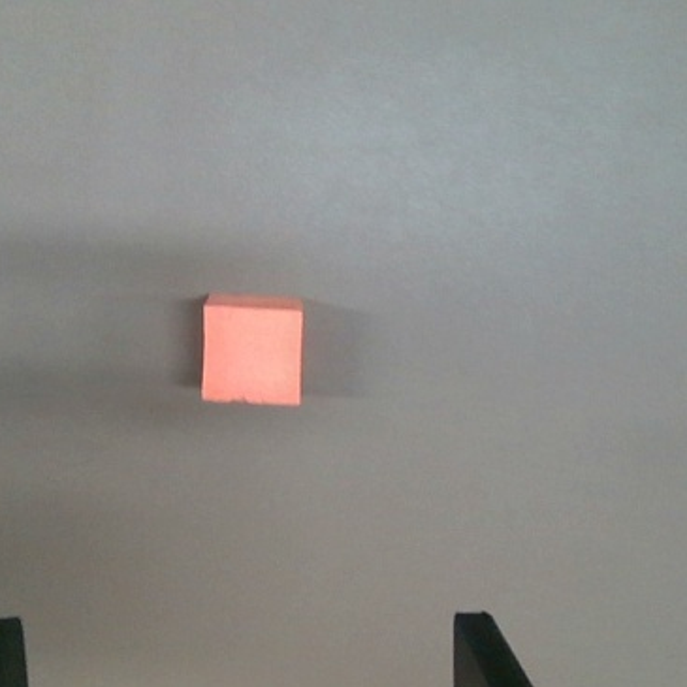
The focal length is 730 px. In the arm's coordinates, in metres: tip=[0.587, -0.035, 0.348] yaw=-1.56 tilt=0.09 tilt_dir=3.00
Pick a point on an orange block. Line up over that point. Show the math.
Orange block: pixel (253, 332)
Where the gripper would land: (273, 359)
Error right in the picture ≈ -0.013 m
Error up in the picture ≈ 0.018 m
Picture right, in the arm's axes = (cos(yaw), sin(yaw)) = (cos(-1.56), sin(-1.56)) = (0.011, -1.000)
Picture up, in the arm's axes = (-sin(yaw), cos(yaw)) = (1.000, 0.011)
Move = error right × picture right + error up × picture up = -0.013 × (0.011, -1.000) + 0.018 × (1.000, 0.011) = (0.018, 0.013) m
Target = tip + move = (0.587, -0.035) + (0.018, 0.013) = (0.605, -0.022) m
Distance to move = √(0.018² + 0.013²) = 0.022 m
Already lined up (within 0.02 m)? 0.022 ≥ 0.02, so no
